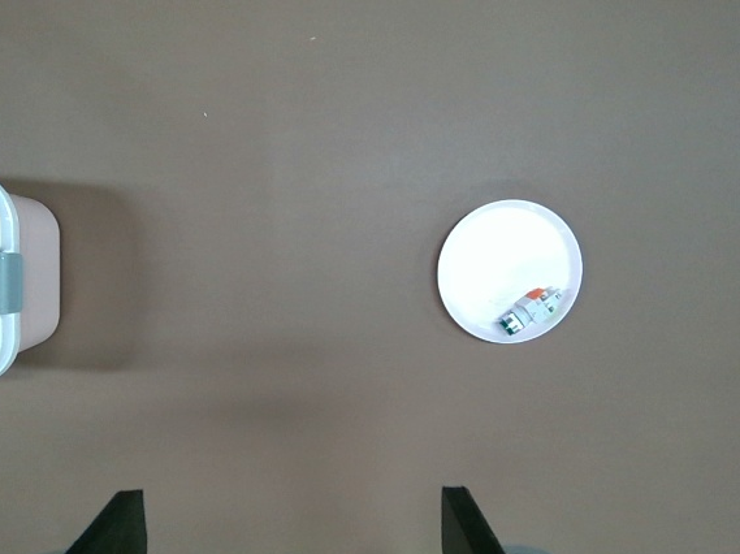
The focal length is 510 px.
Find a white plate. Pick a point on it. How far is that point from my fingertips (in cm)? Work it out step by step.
Where the fingertips would meet: at (293, 497), depth ~ 16.4 cm
White plate: at (513, 247), depth ~ 65.3 cm
Ahead = object depth - fingertip depth = 65.3 - 16.4 = 48.9 cm
Right of the fingertips ~ 25.3 cm
Down from the fingertips ~ -14.6 cm
Total distance = sqrt(ahead**2 + right**2 + down**2) = sqrt(48.9**2 + 25.3**2 + (-14.6)**2) = 57.0 cm
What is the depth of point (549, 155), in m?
0.641
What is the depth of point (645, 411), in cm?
68.1
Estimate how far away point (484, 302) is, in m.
0.665
